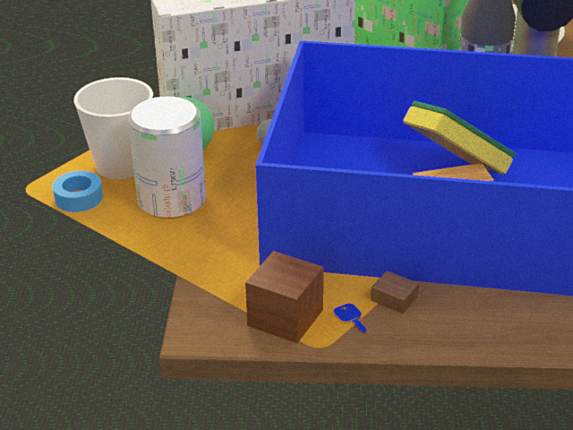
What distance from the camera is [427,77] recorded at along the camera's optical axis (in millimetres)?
1211

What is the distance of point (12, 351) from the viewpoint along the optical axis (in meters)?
2.260

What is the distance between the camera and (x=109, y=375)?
2.198 metres

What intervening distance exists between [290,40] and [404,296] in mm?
384

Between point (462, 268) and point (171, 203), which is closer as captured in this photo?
point (462, 268)

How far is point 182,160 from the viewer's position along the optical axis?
3.627 feet

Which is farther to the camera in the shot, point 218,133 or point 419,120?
point 218,133

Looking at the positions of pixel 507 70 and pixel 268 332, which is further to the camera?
pixel 507 70

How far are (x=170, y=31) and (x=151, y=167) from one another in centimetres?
18.2

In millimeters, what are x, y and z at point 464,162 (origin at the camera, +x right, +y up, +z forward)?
(201, 59, 1221)

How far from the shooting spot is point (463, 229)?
1.011 meters

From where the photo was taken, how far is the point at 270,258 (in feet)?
3.289

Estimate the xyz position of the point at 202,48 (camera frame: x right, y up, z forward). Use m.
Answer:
(-0.095, 0.188, 1.225)

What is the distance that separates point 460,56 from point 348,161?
17.0 centimetres

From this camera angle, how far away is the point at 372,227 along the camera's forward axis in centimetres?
102.7

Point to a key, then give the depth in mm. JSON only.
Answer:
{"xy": [349, 316], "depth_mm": 1009}

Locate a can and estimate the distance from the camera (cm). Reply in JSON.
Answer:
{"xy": [167, 157], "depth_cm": 109.7}

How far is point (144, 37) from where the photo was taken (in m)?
3.448

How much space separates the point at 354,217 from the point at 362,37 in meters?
0.462
